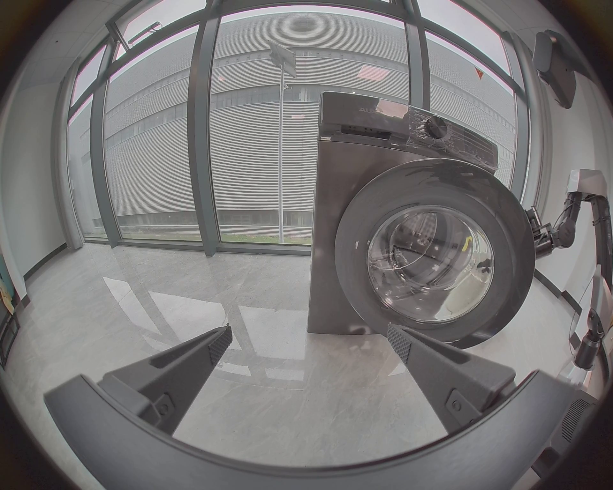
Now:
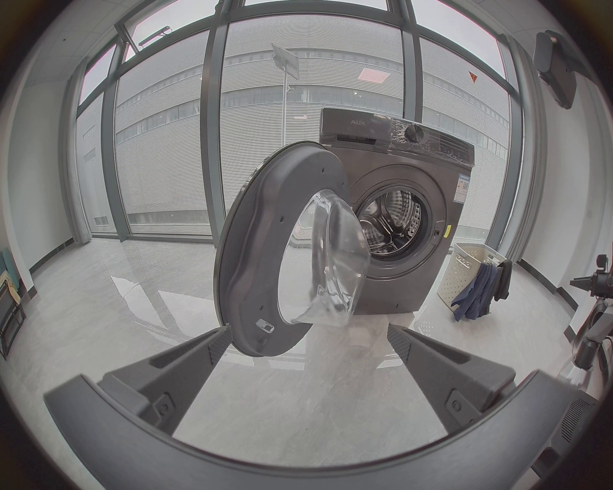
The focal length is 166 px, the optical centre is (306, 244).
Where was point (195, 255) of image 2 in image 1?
[186, 263]
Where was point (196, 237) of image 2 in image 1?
[187, 243]
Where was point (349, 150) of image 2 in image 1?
[356, 146]
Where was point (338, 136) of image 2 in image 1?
[343, 127]
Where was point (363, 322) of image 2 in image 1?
[367, 344]
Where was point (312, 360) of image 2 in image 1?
[311, 391]
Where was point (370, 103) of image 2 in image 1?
hidden
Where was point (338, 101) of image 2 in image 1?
hidden
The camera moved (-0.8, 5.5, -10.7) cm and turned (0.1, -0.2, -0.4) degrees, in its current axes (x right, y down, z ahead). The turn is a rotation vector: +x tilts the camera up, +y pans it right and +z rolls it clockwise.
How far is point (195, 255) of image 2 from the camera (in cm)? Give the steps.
Match in image 1: (186, 263)
Lens distortion: too large to triangulate
Depth by eye ≈ 120.5 cm
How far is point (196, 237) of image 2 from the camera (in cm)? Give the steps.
Match in image 1: (187, 243)
Lens distortion: too large to triangulate
Depth by eye ≈ 139.1 cm
